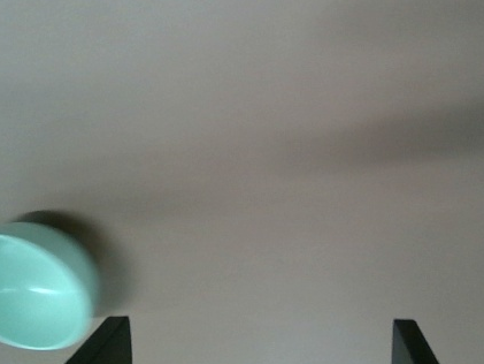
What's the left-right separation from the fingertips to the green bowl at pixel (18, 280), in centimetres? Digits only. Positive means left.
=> 25.8
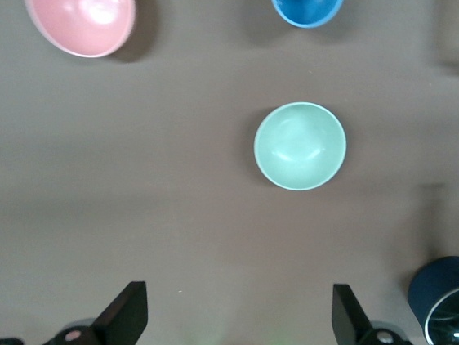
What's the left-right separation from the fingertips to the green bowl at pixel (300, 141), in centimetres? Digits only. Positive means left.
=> -7.4
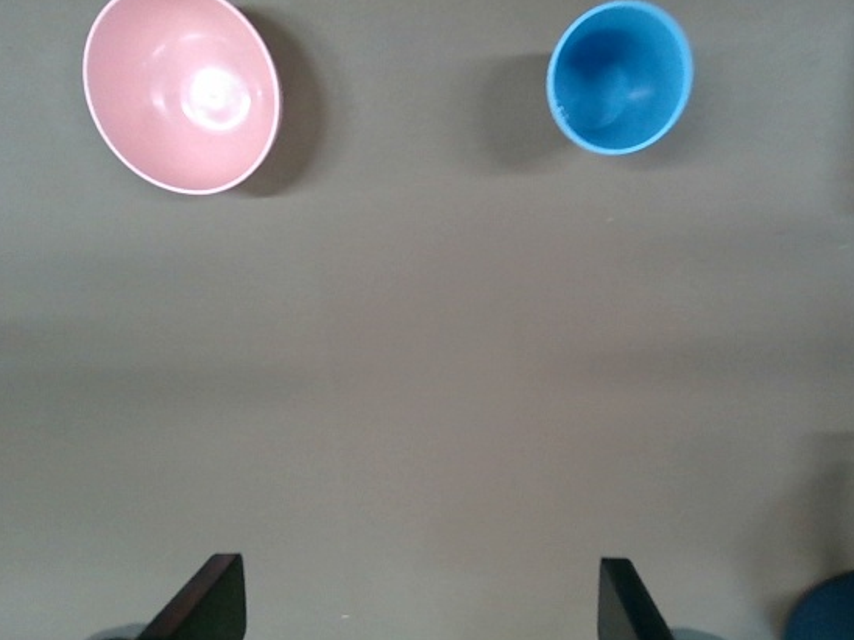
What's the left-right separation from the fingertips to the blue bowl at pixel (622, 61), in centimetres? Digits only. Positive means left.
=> -12.3
